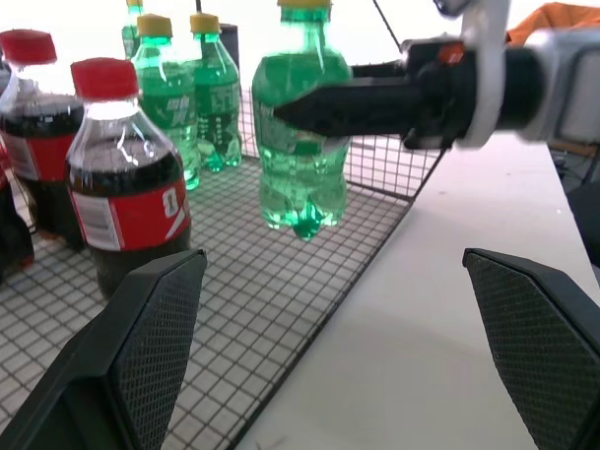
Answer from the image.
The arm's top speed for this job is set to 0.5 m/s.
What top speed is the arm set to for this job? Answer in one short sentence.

The arm's top speed is set to 0.5 m/s.

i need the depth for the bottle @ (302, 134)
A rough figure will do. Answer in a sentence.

I'd estimate 9 inches.

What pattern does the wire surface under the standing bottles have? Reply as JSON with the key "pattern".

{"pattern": "grid"}

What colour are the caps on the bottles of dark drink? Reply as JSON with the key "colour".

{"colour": "red"}

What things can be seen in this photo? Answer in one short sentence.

There are several drink bottles, a wire mesh surface, a pale tabletop, a robot gripper holding a bottle, and the camera's own gripper fingers.

